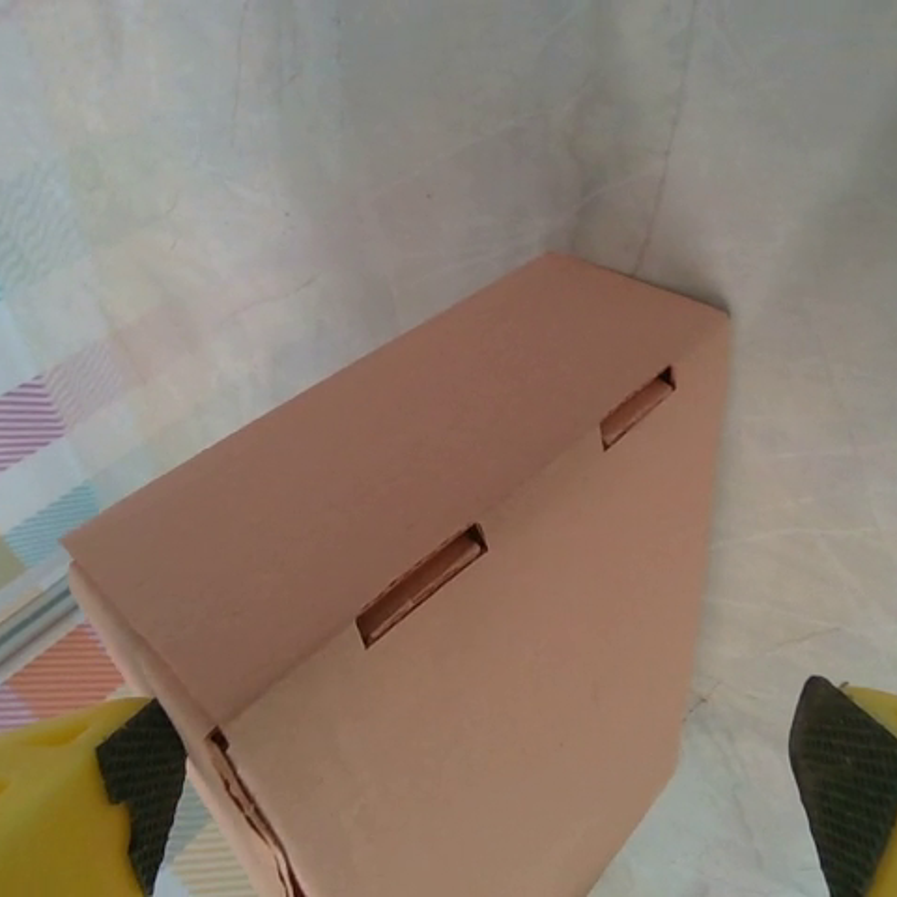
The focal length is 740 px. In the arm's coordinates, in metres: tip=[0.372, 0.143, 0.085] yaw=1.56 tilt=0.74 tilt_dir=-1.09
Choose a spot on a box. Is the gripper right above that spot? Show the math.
Box: at (406, 606)
Spot straight below the gripper: (743, 417)
Error right in the picture: about -0.013 m
Error up in the picture: about 0.015 m, ignoring height (the point only appears below the landing spot because of the viewpoint)
Picture right, in the arm's axes = (cos(yaw), sin(yaw)) = (cos(1.56), sin(1.56)) = (0.011, 1.000)
Picture up, in the arm's axes = (-sin(yaw), cos(yaw)) = (-1.000, 0.011)
Move = error right * picture right + error up * picture up = -0.013 * (0.011, 1.000) + 0.015 * (-1.000, 0.011) = (-0.015, -0.013) m
New position = tip + move = (0.372, 0.143) + (-0.015, -0.013) = (0.357, 0.130) m
Distance to move = sqrt((-0.015)^2 + (-0.013)^2) = 0.01985 m
Lined up (within 0.02 m)? 0.01985 < 0.02, so yes
